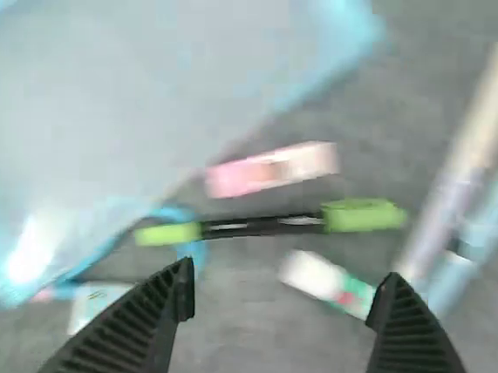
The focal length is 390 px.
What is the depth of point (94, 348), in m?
0.09
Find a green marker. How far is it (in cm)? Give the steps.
Location: (350, 215)
Edges: (136, 230), (404, 212)
Apparent span = sqrt((404 - 136)^2 + (230 - 212)^2) = 269 px
True span: about 14.7 cm
Distance = focal length * true span / apparent span = 390 * 14.7 / 269 = 21.3 cm
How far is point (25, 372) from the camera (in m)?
0.22
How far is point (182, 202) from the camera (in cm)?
20.8
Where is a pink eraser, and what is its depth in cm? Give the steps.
Location: (309, 160)
Edges: (206, 184), (336, 154)
Apparent span = sqrt((336 - 206)^2 + (184 - 154)^2) = 133 px
True span: about 7.1 cm
Distance = focal length * true span / apparent span = 390 * 7.1 / 133 = 20.8 cm
